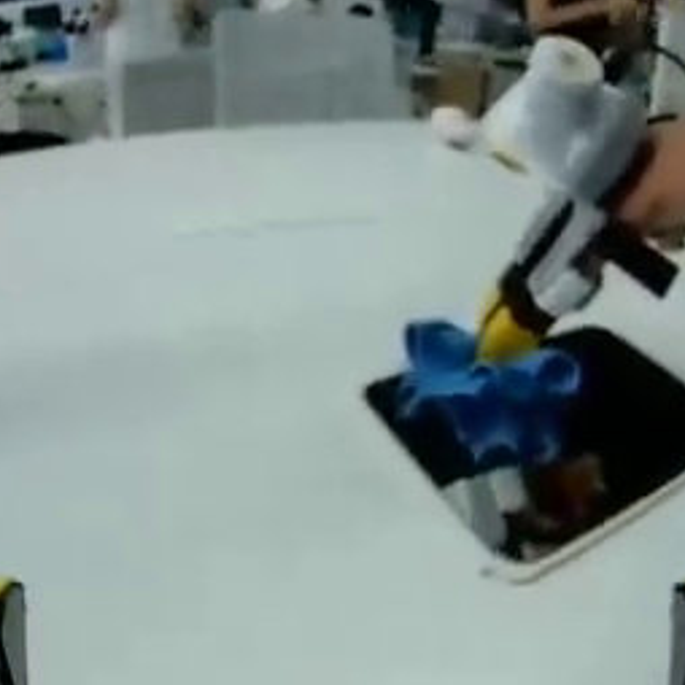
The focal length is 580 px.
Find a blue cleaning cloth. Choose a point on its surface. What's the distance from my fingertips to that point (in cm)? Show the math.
Where the fingertips would meet: at (319, 558), depth ≈ 12.4 cm
Blue cleaning cloth: at (502, 411), depth ≈ 31.6 cm
Forward = object depth - fingertip depth = 31.6 - 12.4 = 19.2 cm
Right of the fingertips ≈ 10.1 cm
Down from the fingertips ≈ -0.8 cm
Distance = √(forward² + right² + down²) = √(19.2² + 10.1² + (-0.8)²) = 21.7 cm
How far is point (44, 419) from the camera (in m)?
0.319
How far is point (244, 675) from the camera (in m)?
0.195
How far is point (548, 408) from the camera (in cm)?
32.1
